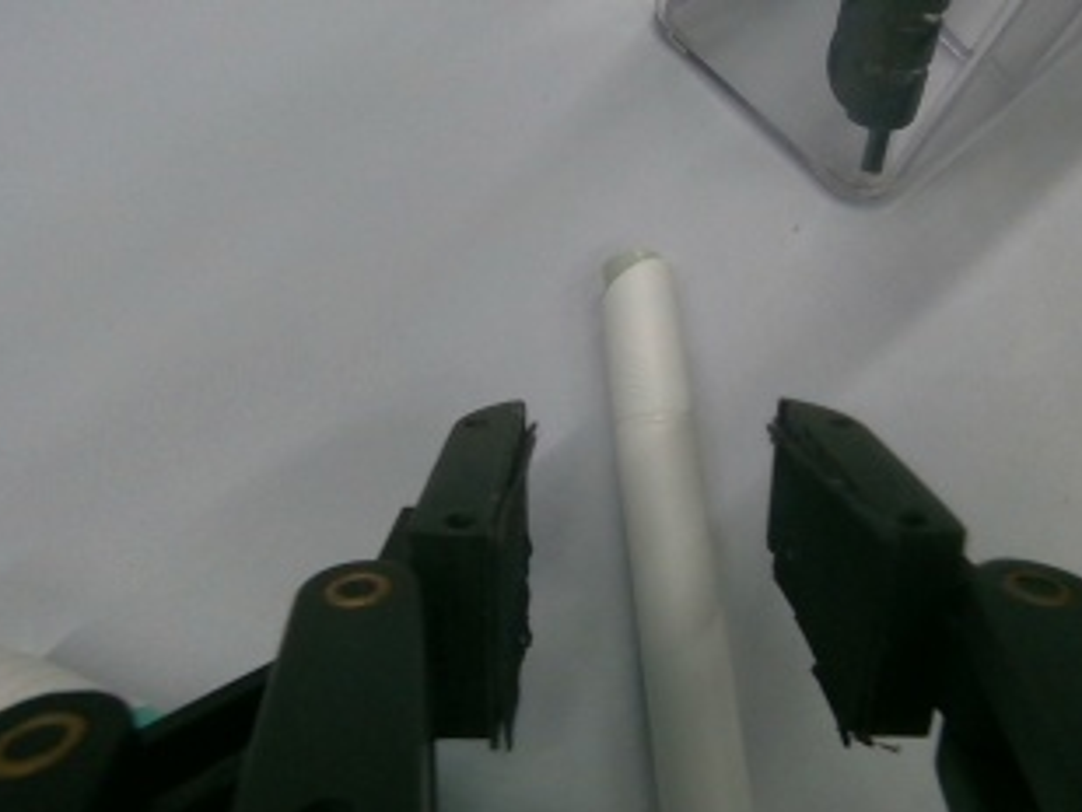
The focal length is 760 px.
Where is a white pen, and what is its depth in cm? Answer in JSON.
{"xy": [670, 526], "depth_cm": 11.4}
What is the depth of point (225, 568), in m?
0.119
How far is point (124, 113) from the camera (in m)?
0.142
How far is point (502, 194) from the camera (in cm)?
13.8
